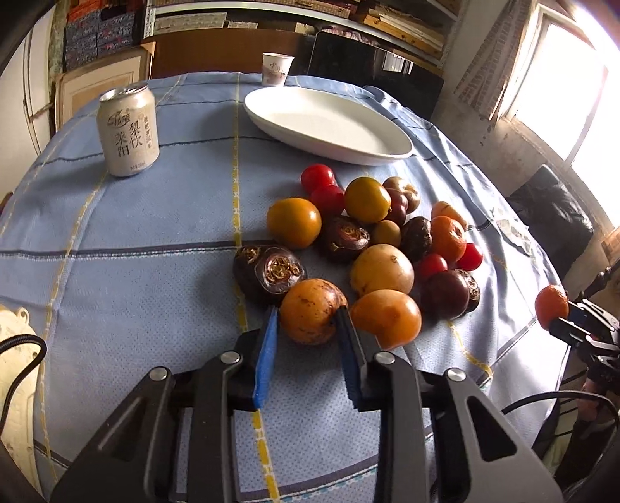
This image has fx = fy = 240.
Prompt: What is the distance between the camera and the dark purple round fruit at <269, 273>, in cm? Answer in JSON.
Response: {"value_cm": 13.9}

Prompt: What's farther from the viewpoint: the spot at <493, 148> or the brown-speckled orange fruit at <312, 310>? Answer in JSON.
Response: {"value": "spot at <493, 148>"}

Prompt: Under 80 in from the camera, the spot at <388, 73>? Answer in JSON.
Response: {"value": true}

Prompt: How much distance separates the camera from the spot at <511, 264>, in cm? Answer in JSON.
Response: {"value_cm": 25.1}

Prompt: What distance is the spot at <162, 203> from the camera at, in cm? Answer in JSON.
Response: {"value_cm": 17.9}

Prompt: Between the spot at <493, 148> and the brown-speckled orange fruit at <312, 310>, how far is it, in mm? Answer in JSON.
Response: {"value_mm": 1670}

